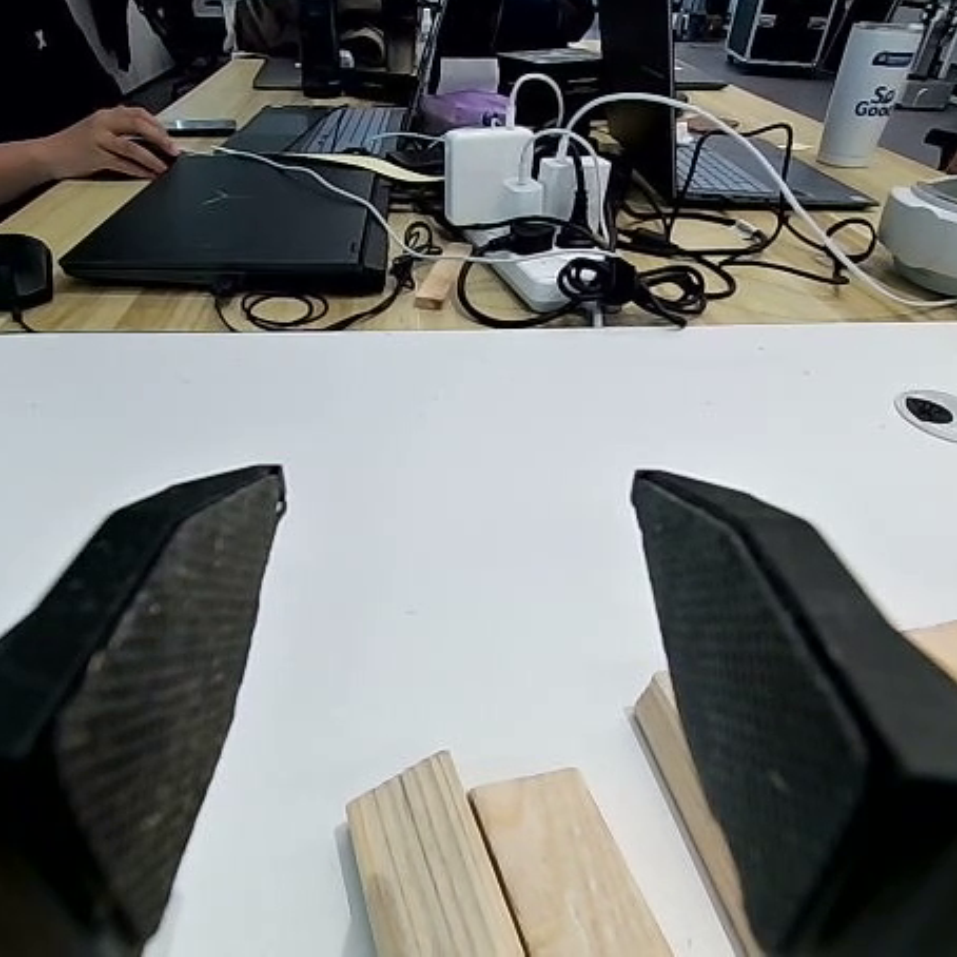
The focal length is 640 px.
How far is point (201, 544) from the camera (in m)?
0.073
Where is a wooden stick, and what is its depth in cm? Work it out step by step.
Position in the image: (578, 905)
Edges: (508, 895), (621, 854)
Apparent span = √((621 - 508)² + (895 - 854)²) = 120 px
Actual span ≈ 3.4 cm
Distance from the camera = focal length × actual span / apparent span = 640 × 3.4 / 120 = 18.1 cm
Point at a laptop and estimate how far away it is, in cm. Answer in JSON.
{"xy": [298, 123], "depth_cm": 98.0}
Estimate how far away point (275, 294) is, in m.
0.540
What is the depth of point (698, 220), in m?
0.704
